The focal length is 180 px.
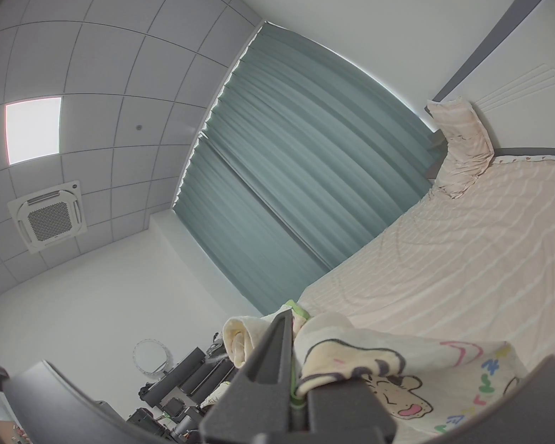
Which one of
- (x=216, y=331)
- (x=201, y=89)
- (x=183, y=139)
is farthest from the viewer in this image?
(x=216, y=331)

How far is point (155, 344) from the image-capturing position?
6.547 ft

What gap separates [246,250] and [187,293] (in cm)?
128.6

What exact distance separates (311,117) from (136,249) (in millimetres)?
3302

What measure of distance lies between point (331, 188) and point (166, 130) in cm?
209.5

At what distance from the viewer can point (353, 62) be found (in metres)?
1.24

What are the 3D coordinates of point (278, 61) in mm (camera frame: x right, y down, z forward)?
(-27, -1736, 1592)

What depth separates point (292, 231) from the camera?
2101mm

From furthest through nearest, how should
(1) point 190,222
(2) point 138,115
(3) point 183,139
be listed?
(1) point 190,222
(3) point 183,139
(2) point 138,115

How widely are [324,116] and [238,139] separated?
107.7cm

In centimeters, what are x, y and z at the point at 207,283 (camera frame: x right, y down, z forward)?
(-111.5, 96.2, 273.4)

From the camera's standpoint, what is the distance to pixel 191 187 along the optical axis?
9.134ft

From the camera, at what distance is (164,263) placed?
9.281 ft

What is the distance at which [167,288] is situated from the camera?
2.60m

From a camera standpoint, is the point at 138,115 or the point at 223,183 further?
the point at 223,183

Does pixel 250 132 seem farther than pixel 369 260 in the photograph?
Yes

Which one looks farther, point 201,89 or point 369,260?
point 201,89

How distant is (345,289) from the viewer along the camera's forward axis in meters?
1.09

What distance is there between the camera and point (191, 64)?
147.3 cm

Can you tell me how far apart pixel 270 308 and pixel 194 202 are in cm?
206.9

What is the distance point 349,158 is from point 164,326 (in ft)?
10.51

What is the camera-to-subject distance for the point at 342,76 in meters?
1.38

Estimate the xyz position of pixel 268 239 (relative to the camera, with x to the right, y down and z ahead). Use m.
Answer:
(-0.111, 0.218, 2.324)
